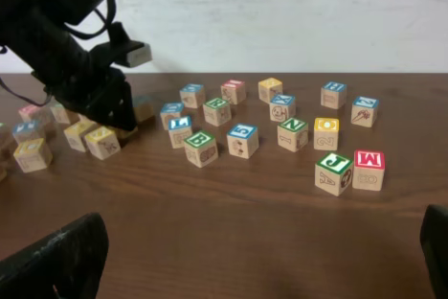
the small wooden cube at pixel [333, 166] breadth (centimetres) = 4
